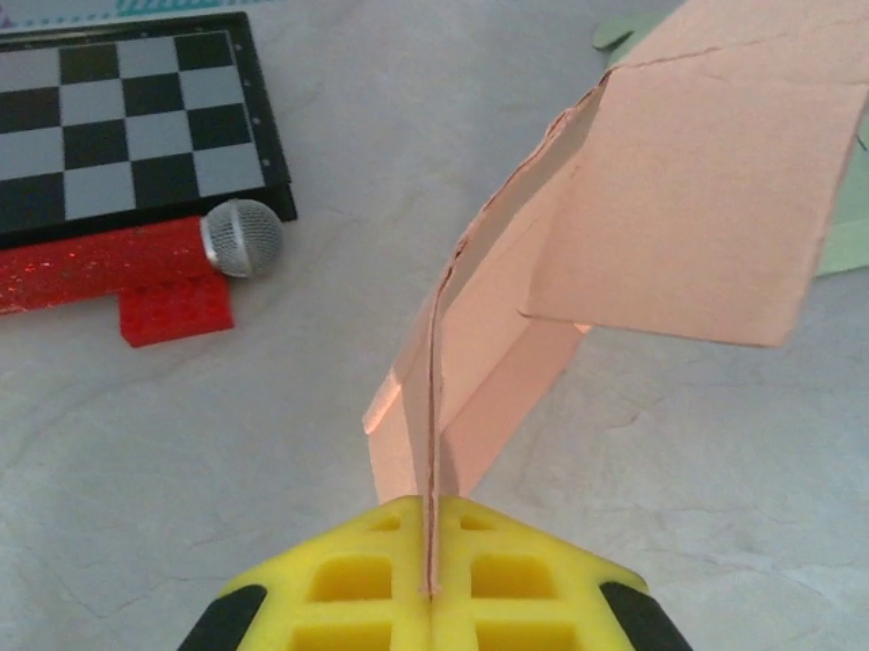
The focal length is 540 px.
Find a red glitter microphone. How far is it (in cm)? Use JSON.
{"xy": [167, 270], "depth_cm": 32.6}
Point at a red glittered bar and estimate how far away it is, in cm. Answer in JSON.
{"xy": [59, 271], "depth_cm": 31.3}
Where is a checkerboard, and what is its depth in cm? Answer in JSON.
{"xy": [143, 118], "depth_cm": 36.4}
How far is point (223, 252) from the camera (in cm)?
32.6
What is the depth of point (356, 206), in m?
0.401
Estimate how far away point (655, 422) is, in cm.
34.9
